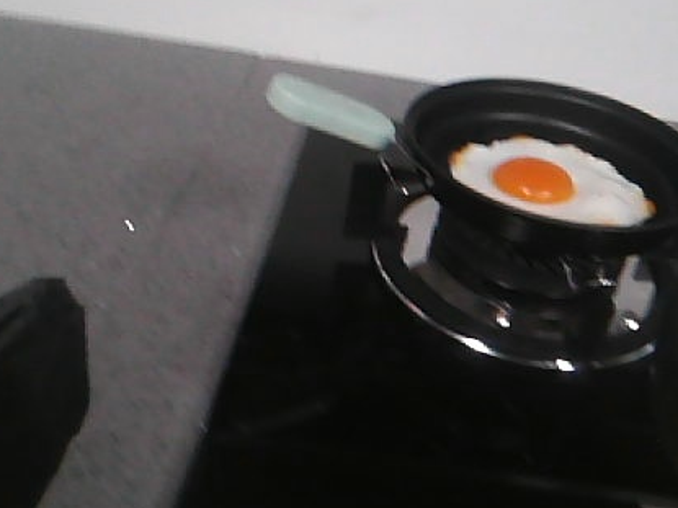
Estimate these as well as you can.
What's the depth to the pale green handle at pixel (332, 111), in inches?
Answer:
around 14.6 inches
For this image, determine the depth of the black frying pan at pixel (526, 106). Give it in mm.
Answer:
around 494 millimetres
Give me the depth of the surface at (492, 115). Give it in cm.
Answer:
around 48.7 centimetres
